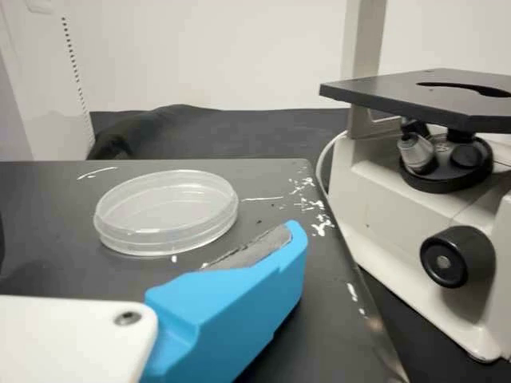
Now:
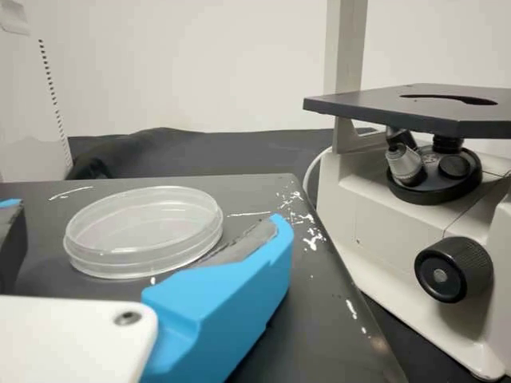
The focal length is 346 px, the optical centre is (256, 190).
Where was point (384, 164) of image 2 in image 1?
[397, 152]
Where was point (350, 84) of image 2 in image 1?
[368, 70]
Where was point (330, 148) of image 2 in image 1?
[345, 133]
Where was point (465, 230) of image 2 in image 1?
[472, 220]
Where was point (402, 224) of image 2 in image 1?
[410, 211]
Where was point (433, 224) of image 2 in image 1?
[441, 212]
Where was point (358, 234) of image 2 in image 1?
[368, 218]
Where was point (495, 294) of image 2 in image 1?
[495, 282]
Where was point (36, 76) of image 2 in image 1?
[60, 54]
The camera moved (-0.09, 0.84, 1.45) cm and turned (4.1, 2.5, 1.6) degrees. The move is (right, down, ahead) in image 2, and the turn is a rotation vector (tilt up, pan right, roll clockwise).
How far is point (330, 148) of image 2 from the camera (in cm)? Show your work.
Same point in image 1: (345, 133)
Lens distortion: small
Corrected for the turn = (345, 133) rotated by (-4.1, -2.5, -1.6) degrees = (327, 156)
Shift in y = 156 - 148 = 8 px, too small to triangulate
Estimated depth ~ 39.8 cm
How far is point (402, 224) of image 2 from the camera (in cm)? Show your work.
Same point in image 1: (410, 211)
Lens distortion: small
Corrected for the turn = (410, 211) rotated by (-4.1, -2.5, -1.6) degrees = (394, 231)
Shift in x = 394 - 402 = -8 px, too small to triangulate
Estimated depth ~ 32.0 cm
